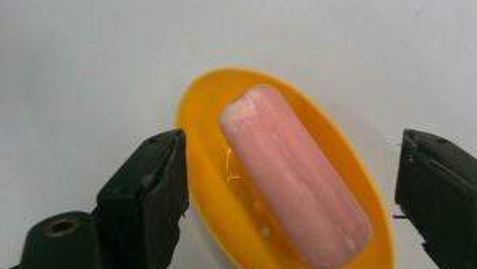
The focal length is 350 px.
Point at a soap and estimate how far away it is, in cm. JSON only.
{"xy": [319, 214], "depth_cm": 13.9}
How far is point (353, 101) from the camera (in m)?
0.226
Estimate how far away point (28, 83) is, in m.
0.245
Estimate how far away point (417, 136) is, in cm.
9.3
